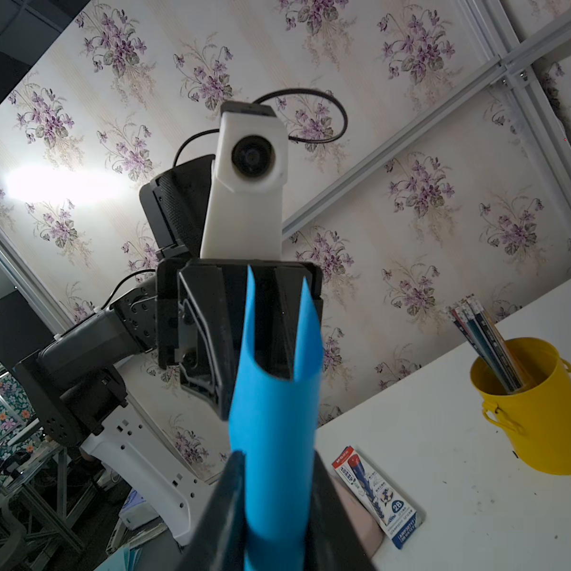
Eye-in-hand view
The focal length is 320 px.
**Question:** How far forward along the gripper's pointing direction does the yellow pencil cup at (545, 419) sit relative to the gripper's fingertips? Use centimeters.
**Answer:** Close to 18.9cm.

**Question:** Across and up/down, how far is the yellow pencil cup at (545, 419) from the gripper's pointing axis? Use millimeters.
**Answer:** You'd move 299mm to the right and 190mm down.

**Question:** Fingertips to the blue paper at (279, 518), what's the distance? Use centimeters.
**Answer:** My estimate: 2.8cm.

